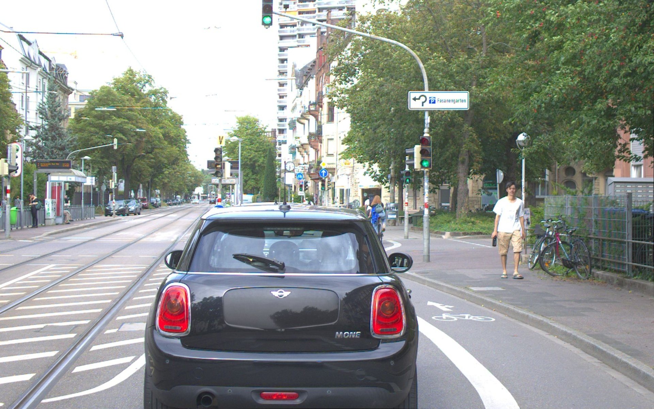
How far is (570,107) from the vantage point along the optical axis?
16354 millimetres

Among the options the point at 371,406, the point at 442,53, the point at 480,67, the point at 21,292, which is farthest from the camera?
the point at 442,53

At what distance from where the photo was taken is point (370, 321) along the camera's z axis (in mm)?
6626

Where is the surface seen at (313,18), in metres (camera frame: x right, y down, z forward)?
(-0.28, -4.48, 28.98)

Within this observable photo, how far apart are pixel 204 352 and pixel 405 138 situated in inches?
1817

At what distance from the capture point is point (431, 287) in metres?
21.0

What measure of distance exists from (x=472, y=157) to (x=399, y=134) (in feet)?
11.9

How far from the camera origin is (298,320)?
671 centimetres

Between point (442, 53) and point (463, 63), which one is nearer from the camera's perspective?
point (463, 63)

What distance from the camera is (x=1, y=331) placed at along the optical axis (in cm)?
1349

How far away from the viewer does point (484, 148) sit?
1978 inches

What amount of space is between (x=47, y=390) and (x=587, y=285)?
40.5 ft

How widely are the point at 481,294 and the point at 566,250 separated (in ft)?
13.0

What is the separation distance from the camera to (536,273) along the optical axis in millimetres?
23059

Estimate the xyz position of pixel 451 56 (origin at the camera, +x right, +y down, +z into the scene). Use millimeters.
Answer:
(5215, -5906, 48215)

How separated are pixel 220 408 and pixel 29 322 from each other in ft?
27.8

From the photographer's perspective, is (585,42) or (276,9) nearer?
(585,42)

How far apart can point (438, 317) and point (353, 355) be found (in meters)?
8.86

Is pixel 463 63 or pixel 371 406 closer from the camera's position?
pixel 371 406

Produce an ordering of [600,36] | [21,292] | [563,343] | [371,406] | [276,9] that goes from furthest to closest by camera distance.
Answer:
[276,9]
[21,292]
[600,36]
[563,343]
[371,406]

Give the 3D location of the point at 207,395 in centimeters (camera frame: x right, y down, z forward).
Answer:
(-65, 108, 650)

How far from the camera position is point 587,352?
39.3 ft

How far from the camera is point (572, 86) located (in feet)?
50.3
